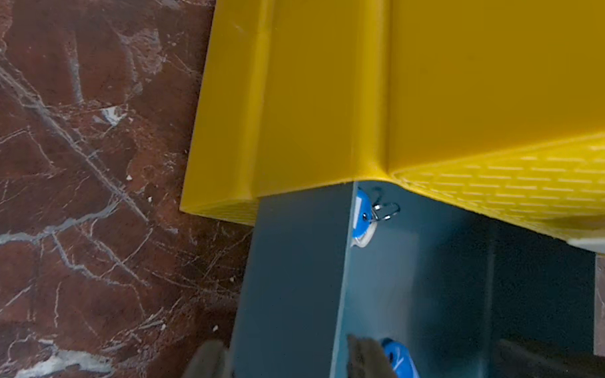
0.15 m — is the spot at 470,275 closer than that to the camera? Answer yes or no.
No.
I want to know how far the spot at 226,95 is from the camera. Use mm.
227
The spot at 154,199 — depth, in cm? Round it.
25
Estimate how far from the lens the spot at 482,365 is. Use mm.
292
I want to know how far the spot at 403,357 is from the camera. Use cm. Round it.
24
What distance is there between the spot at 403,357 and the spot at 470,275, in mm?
77
